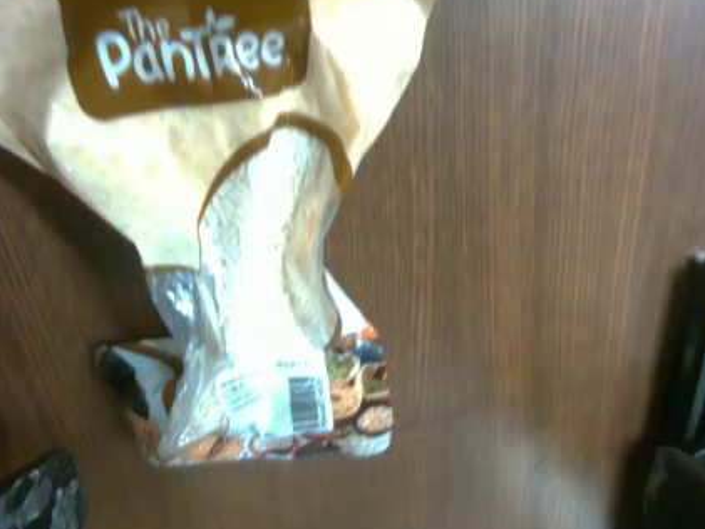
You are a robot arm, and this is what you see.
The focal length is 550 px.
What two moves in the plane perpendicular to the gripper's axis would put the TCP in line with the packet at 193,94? left by 5.1 cm / up by 5.4 cm
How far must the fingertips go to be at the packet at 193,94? approximately 11.9 cm
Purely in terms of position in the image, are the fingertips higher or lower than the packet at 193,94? lower
